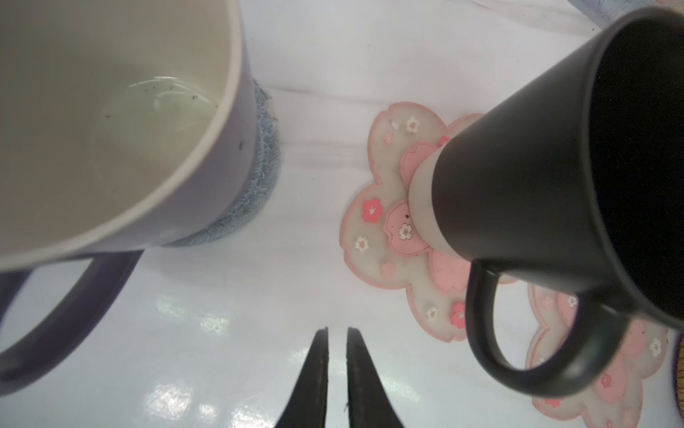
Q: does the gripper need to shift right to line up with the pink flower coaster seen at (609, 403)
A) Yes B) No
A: A)
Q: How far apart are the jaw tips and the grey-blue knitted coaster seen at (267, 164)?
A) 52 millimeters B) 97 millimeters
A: B)
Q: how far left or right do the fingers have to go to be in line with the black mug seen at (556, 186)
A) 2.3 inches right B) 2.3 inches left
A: A)
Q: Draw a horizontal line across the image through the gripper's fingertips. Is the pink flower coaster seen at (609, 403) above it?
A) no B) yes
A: A)
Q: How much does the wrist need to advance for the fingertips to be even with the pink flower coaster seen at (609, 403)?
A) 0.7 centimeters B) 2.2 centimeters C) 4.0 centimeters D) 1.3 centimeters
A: C)
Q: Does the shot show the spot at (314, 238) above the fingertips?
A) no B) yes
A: B)
